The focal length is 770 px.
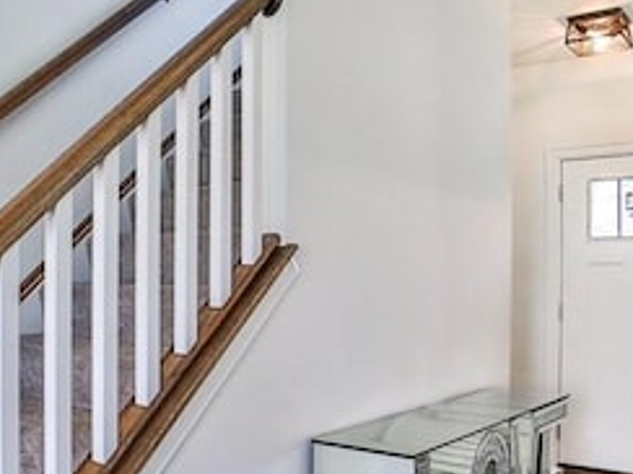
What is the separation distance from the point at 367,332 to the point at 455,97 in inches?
47.7

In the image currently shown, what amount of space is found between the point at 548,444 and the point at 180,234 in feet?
6.44

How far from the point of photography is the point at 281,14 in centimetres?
235

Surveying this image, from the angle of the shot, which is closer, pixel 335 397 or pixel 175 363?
pixel 175 363

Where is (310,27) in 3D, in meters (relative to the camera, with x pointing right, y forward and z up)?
(-0.03, 2.46, 0.65)

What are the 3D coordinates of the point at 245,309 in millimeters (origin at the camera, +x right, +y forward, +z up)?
(-205, 2114, -205)

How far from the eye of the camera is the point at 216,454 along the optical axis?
199 centimetres

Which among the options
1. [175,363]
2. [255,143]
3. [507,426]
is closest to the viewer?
[175,363]

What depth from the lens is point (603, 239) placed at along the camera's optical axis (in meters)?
4.78

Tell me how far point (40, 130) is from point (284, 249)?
1072 millimetres

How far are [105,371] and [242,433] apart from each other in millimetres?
528

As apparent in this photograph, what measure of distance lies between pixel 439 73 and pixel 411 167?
0.48 metres

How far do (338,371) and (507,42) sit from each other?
209 centimetres

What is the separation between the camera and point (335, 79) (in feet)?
8.43

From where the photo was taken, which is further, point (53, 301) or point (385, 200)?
point (385, 200)

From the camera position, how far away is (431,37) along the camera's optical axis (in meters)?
3.20

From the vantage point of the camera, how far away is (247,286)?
2168mm

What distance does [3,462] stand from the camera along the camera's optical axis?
144 cm

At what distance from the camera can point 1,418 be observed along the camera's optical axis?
1.44 meters

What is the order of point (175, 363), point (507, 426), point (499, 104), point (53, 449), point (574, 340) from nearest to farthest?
1. point (53, 449)
2. point (175, 363)
3. point (507, 426)
4. point (499, 104)
5. point (574, 340)

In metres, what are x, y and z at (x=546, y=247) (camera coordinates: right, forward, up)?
(1.38, 4.93, -0.08)

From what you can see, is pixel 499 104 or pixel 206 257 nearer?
pixel 206 257

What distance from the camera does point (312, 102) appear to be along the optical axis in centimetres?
245
